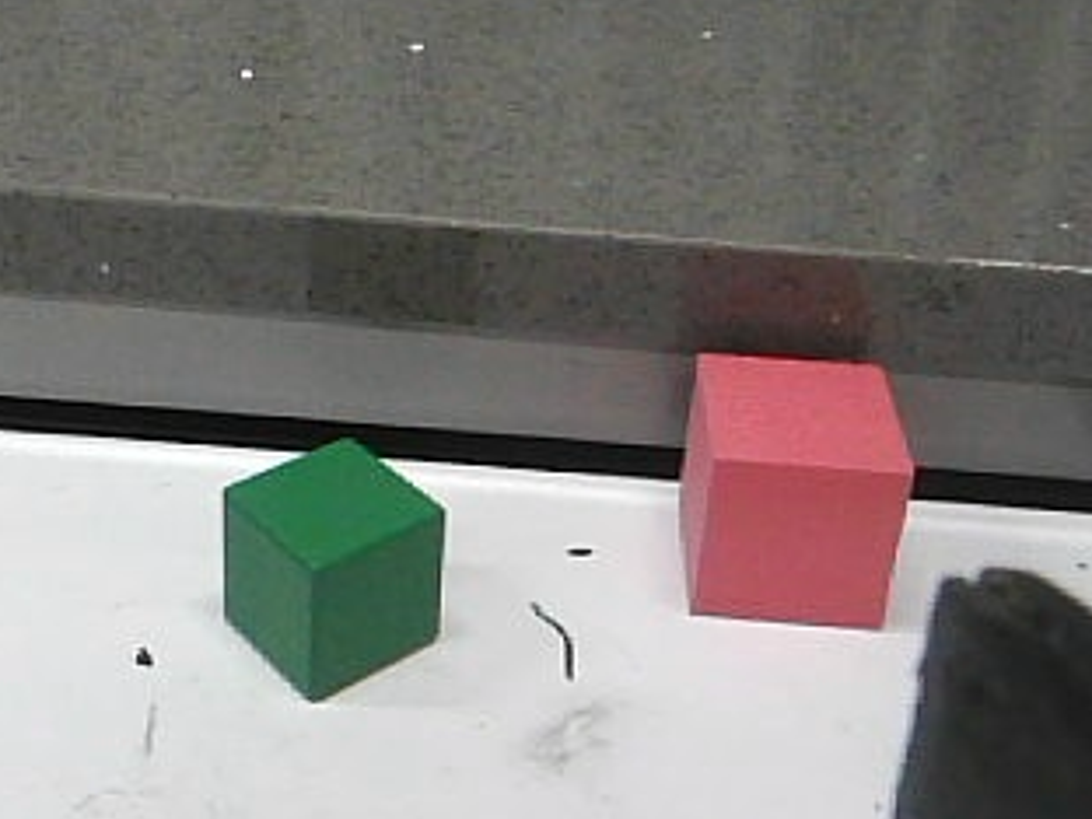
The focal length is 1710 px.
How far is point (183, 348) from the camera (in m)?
0.60
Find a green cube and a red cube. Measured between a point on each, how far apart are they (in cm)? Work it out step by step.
Green cube: pixel (334, 547), depth ≈ 48.1 cm
Red cube: pixel (799, 467), depth ≈ 50.7 cm
Offset across the image ≈ 13.8 cm
Depth offset = 50.7 − 48.1 = 2.6 cm
Straight-line distance = √(offset across the image² + depth offset²) = √(13.8² + 2.6²) = 14.0 cm
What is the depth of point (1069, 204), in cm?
59.4
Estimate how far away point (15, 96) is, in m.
0.63
